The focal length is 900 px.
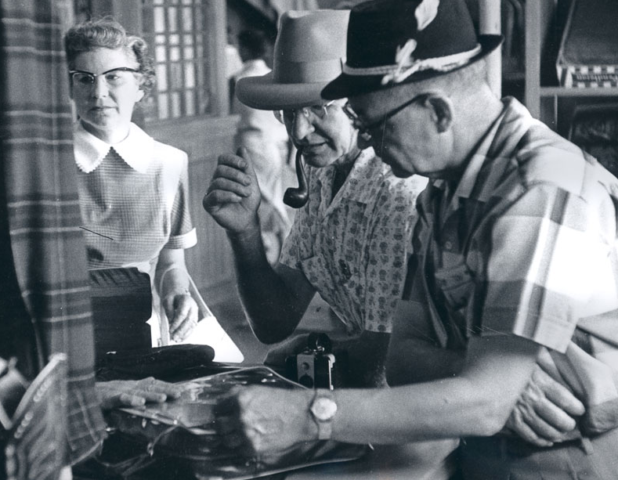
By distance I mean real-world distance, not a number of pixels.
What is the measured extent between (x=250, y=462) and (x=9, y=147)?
684mm

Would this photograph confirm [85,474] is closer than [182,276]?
Yes

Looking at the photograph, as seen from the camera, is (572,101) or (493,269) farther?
(572,101)

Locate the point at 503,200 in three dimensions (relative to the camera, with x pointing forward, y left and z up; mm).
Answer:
(1361, -295, 60)

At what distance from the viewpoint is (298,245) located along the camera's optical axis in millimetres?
1795

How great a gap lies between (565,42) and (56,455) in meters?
1.19

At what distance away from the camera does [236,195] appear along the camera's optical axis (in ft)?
5.71

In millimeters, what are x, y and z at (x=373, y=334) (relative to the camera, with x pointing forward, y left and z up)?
(1694, -121, -178)

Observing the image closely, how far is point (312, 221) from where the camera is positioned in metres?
1.79

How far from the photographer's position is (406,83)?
1377 mm

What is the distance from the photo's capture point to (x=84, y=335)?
1649 millimetres

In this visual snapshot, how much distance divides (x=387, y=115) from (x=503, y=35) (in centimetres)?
34

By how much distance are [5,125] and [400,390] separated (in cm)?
81

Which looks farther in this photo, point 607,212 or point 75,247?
point 75,247

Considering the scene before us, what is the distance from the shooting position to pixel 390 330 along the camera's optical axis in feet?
5.49

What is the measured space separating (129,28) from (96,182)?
306 mm

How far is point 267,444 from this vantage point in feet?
4.69

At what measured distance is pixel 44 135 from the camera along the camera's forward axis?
1.58 meters

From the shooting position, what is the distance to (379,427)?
1.41 m

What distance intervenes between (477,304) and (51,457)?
80cm

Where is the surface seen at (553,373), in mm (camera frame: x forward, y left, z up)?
(1394, -379, -208)
